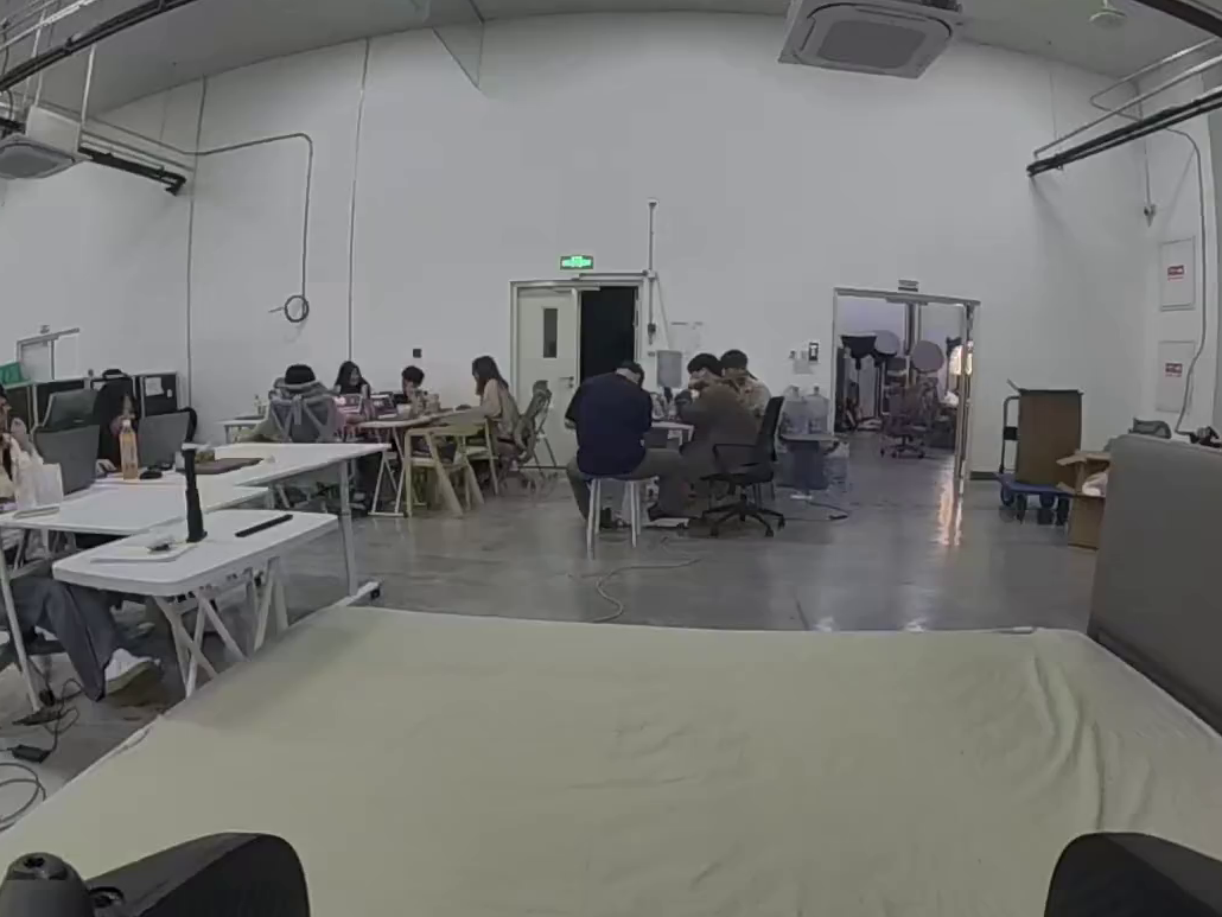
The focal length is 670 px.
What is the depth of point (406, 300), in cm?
710.7
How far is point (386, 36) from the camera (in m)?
6.424
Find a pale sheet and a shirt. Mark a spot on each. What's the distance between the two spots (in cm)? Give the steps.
Pale sheet: at (697, 905), depth ≈ 70.6 cm
Shirt: at (610, 418), depth ≈ 400.7 cm
Gap in the image plane ≈ 109.7 cm
Depth gap = 400.7 − 70.6 = 330.1 cm
Distance = √(gap in the image plane² + depth gap²) = √(109.7² + 330.1²) = 347.9 cm
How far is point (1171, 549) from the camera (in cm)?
118.6
